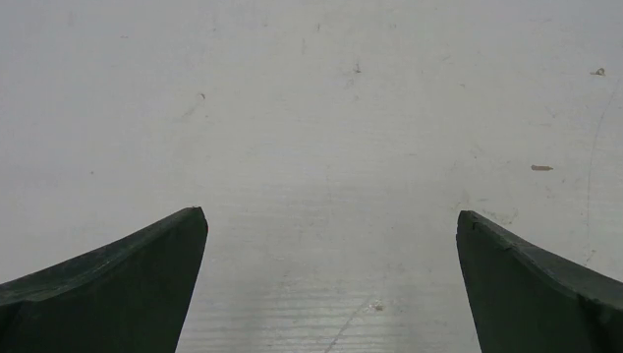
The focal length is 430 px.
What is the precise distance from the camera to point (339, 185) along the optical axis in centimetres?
23.1

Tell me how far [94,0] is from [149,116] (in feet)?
0.366

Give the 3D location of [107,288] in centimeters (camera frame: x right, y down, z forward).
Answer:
(-4.2, 2.3, 9.2)

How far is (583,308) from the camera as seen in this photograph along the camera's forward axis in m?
0.067

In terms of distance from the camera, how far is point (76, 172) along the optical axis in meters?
0.237

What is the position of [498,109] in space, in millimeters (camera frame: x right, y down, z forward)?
(115, -41, 252)

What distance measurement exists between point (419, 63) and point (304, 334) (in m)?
0.180

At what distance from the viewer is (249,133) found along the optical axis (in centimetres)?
24.8

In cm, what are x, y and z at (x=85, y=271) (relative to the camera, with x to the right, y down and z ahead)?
(-4.7, 2.0, 9.2)

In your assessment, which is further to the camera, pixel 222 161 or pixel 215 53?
pixel 215 53

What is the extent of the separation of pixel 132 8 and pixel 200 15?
0.047 meters

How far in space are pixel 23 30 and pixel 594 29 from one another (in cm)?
38.7

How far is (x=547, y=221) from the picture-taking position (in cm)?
21.8

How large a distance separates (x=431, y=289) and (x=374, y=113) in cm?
10.7

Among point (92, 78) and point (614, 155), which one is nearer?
point (614, 155)

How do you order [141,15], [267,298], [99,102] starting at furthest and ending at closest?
[141,15]
[99,102]
[267,298]

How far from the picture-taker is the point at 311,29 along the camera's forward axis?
0.937 ft

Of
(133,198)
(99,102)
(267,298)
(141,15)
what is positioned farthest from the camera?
(141,15)

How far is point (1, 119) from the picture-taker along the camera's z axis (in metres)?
0.254

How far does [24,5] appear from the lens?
0.297 metres

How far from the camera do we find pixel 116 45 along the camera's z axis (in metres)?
0.280

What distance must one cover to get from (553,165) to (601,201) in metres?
0.031

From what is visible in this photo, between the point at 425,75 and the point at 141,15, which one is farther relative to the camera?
the point at 141,15
